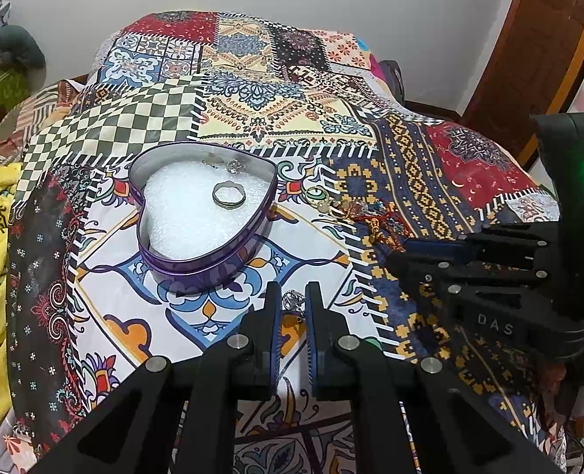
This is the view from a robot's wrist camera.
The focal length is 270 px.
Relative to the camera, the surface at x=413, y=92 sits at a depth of 160 cm.
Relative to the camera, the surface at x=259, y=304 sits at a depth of 15 cm.
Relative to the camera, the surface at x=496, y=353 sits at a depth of 14 cm.
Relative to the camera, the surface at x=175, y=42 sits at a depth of 44 cm.
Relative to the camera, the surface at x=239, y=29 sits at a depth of 53 cm.
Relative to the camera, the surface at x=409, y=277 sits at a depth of 16 cm.
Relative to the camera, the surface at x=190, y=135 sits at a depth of 21 cm.
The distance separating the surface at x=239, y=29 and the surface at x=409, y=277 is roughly 70 cm.
